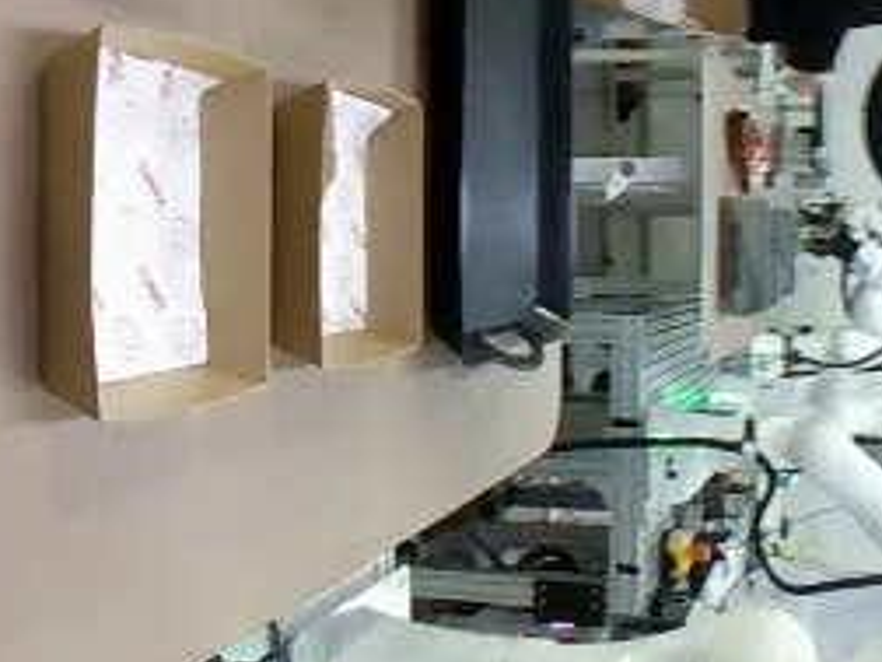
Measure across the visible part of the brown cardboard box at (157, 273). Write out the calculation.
Actual size ≈ 15.7 cm
Edge pixels: (157, 33), (157, 415)
Size in pixels = 415 − 33 = 382 px
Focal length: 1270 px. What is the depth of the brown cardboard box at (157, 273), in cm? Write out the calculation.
Distance from the camera = focal length × actual size ÷ size in pixels = 1270 × 15.7 ÷ 382 = 52.2 cm
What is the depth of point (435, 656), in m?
1.032
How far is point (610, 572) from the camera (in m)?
2.592
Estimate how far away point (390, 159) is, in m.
0.759
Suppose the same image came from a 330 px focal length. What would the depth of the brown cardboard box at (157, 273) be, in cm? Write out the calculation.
Distance from the camera = focal length × actual size ÷ size in pixels = 330 × 15.7 ÷ 382 = 13.6 cm
